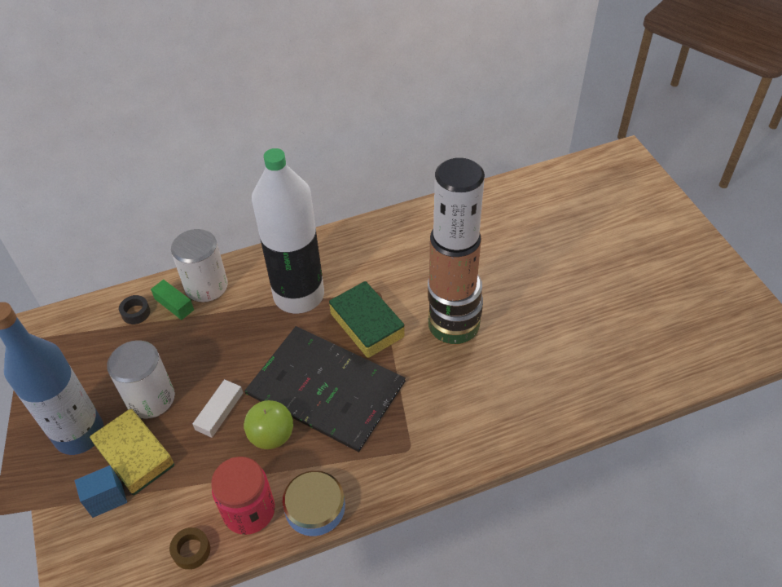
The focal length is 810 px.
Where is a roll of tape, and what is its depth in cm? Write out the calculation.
Pixel: (184, 538)
Endpoints: (180, 530), (198, 566)
Size in the image = √((198 - 180)² + (566 - 530)²) = 40 px
True size ≈ 5.5 cm
Depth = focal length · true size / size in the image = 810 · 5.5 / 40 = 111.4 cm
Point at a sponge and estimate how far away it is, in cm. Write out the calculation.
Pixel: (366, 319)
Endpoints: (347, 334), (384, 303)
Size in the image = √((384 - 347)² + (334 - 303)²) = 48 px
True size ≈ 7.9 cm
Depth = focal length · true size / size in the image = 810 · 7.9 / 48 = 133.3 cm
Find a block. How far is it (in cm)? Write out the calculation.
Pixel: (217, 408)
Endpoints: (201, 432), (234, 384)
Size in the image = √((234 - 201)² + (432 - 384)²) = 58 px
True size ≈ 8.9 cm
Depth = focal length · true size / size in the image = 810 · 8.9 / 58 = 124.3 cm
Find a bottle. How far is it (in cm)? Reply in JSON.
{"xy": [47, 386], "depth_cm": 106.9}
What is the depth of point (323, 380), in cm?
126.2
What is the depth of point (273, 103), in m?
1.51
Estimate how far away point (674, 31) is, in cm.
241.6
